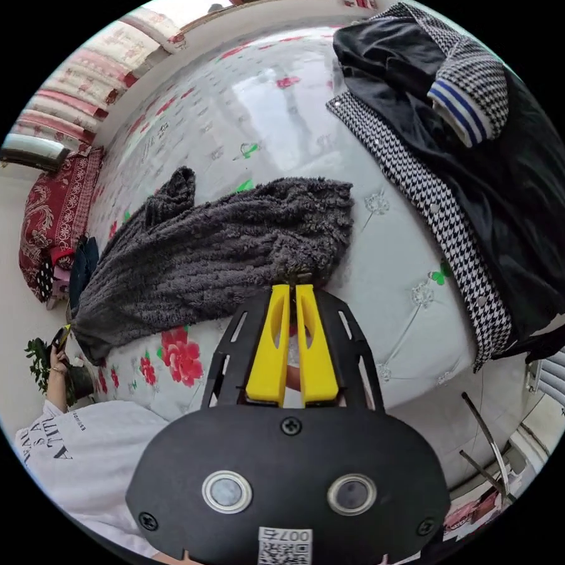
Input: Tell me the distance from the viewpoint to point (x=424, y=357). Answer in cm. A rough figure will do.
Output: Roughly 20 centimetres
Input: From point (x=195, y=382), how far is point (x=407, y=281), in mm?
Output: Roughly 450 millimetres
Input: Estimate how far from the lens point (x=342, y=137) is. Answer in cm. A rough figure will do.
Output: Roughly 26 centimetres
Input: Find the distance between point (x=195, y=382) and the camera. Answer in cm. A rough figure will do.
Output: Roughly 33 centimetres
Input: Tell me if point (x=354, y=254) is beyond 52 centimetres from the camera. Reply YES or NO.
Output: NO
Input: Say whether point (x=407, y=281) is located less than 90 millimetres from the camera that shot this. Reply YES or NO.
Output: NO
